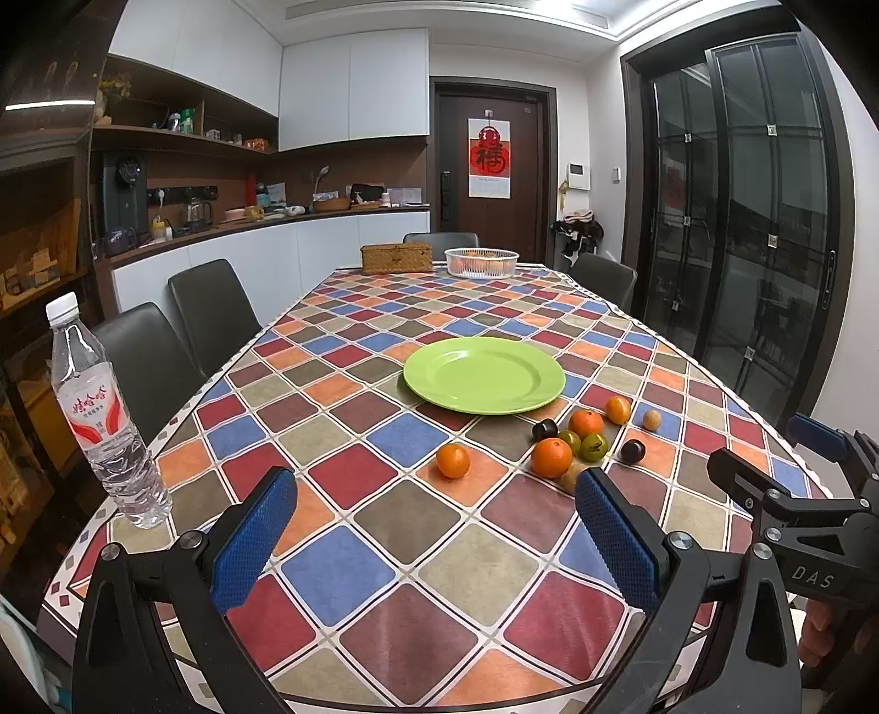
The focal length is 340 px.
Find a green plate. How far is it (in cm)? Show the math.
Location: (471, 375)
Edges: (404, 375), (563, 375)
Size in the image = 563 - 404 = 159 px
Actual size ~ 21.9 cm
Distance from the camera = focal length * actual size / size in the image = 340 * 21.9 / 159 = 46.8 cm
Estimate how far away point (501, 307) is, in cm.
79.3
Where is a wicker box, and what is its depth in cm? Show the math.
Location: (398, 256)
Edges: (362, 259), (431, 256)
Size in the image = sqrt((431 - 362)**2 + (259 - 256)**2) = 69 px
Actual size ~ 24.9 cm
Distance from the camera = focal length * actual size / size in the image = 340 * 24.9 / 69 = 122.7 cm
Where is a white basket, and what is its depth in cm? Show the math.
Location: (477, 263)
Edges: (447, 263), (516, 263)
Size in the image = 516 - 447 = 69 px
Actual size ~ 23.7 cm
Distance from the camera = focal length * actual size / size in the image = 340 * 23.7 / 69 = 116.8 cm
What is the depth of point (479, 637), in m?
0.168
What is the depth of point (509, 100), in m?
2.009
